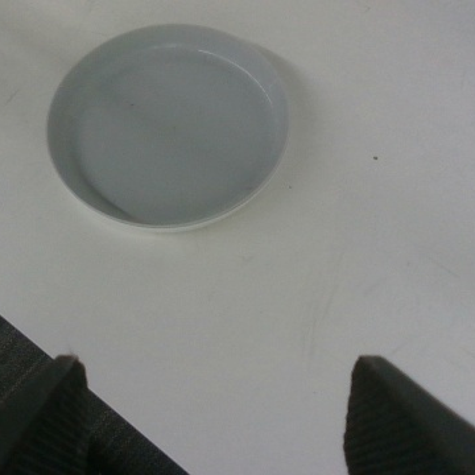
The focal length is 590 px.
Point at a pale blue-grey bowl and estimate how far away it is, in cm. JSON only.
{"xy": [165, 126], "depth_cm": 46.4}
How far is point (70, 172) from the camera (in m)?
0.446
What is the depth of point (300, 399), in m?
0.368
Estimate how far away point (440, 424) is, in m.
0.088
